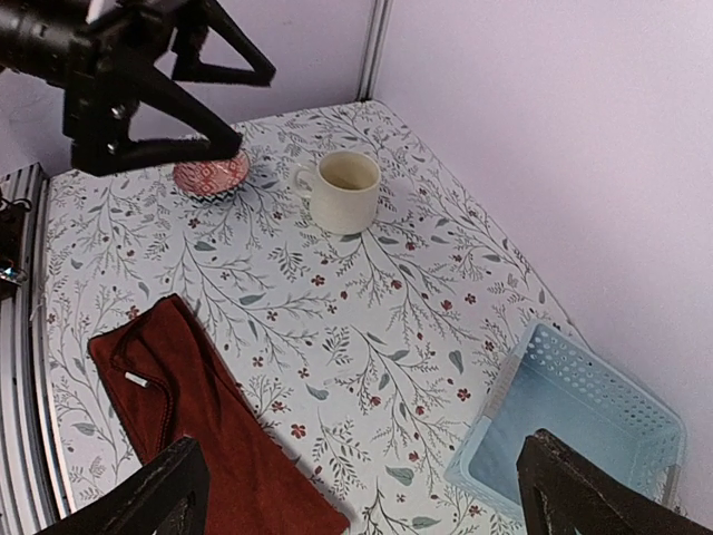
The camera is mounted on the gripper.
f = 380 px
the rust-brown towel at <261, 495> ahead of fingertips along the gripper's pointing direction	13.3cm
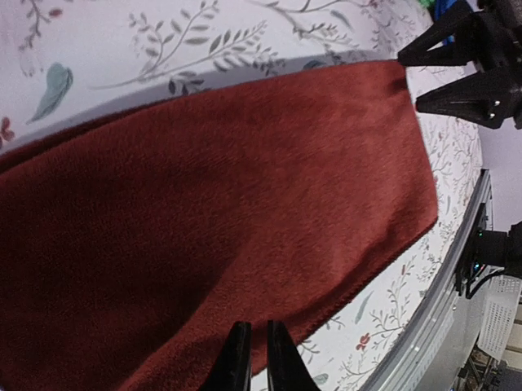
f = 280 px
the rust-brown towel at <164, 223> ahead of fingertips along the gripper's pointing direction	2.7cm
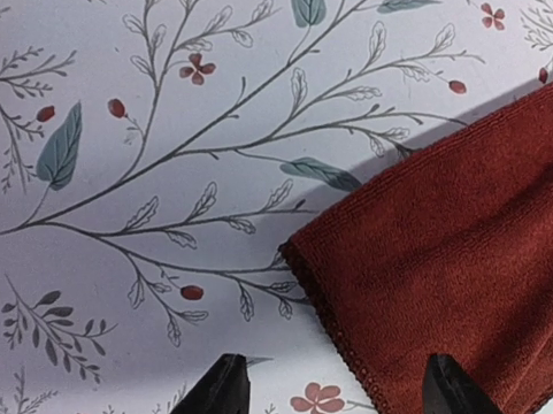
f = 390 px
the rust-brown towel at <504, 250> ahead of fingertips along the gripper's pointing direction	5.4cm
